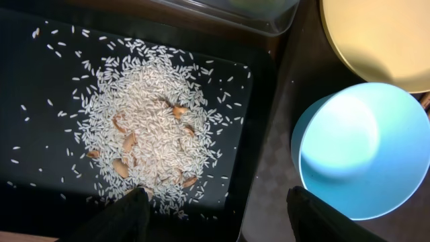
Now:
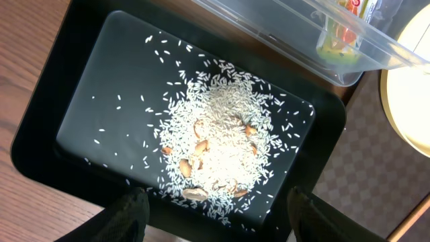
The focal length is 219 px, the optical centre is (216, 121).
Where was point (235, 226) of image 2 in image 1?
[194, 217]
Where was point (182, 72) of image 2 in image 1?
[86, 62]
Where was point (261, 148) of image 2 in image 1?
[199, 128]
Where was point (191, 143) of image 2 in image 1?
[118, 140]
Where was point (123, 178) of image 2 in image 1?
[58, 193]
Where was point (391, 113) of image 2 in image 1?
[341, 54]
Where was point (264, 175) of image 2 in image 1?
[211, 157]
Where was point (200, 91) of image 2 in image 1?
[113, 80]
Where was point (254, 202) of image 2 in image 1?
[208, 188]
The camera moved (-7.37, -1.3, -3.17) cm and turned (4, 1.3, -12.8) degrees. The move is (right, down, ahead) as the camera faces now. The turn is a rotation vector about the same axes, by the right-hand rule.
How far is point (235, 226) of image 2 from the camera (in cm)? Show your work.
Match in image 1: (194, 217)
Lens distortion: small
Without the rotation = (194, 217) rotated by (-4, -1.3, 12.8) degrees = (165, 228)
Shift in x = 165 − 235 = -70 px
Pixels from centre = 165 − 216 = -51 px
Depth = (focal length × move right − pixels from centre × move ahead) / shift = (219 × (-7.37) − (-51) × (-3.17)) / (-70) = (-1614.03 − 161.67) / (-70) = -1775.7 / (-70) = 25.4 cm
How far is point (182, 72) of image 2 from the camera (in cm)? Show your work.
Match in image 1: (86, 62)
Lens distortion: small
Without the rotation = (86, 62) rotated by (-4, -1.3, 12.8) degrees = (97, 50)
Shift in x = 97 − 182 = -85 px
Pixels from centre = 97 − 216 = -119 px
Depth = (focal length × move right − pixels from centre × move ahead) / shift = (219 × (-7.37) − (-119) × (-3.17)) / (-85) = (-1614.03 − 377.23) / (-85) = -1991.26 / (-85) = 23.4 cm
